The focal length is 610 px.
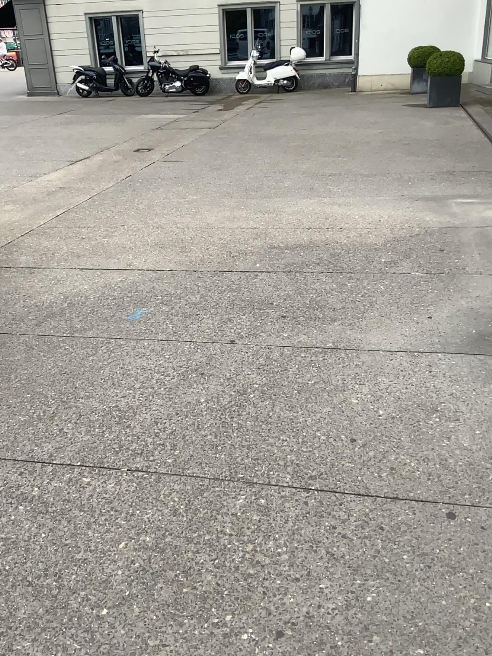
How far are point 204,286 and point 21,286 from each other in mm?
1372

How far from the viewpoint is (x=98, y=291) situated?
4.20 meters

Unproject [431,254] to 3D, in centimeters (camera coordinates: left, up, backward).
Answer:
(-134, 53, -443)

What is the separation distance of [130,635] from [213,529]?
0.45m

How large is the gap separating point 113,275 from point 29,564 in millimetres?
2747

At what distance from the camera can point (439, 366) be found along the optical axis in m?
3.00

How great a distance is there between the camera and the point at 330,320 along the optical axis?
356cm

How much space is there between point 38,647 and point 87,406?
1253mm

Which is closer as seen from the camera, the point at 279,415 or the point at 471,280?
the point at 279,415

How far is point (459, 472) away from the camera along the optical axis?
2296 millimetres

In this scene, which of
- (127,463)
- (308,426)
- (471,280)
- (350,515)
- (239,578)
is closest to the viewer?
(239,578)

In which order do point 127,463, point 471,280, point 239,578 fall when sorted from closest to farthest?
1. point 239,578
2. point 127,463
3. point 471,280

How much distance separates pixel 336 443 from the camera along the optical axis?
2508 millimetres

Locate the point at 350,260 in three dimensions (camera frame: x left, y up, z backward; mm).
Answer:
(-763, 491, -4436)

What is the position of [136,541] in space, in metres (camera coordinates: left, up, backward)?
(0.37, -0.72, -2.08)

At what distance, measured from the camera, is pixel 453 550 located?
1.97 m

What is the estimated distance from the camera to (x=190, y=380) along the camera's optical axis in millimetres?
3032

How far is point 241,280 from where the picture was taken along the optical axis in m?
4.23

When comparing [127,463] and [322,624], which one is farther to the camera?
[127,463]

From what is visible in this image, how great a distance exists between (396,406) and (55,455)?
1.48m

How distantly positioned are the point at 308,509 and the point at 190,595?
52cm

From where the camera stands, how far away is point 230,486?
2.31 metres
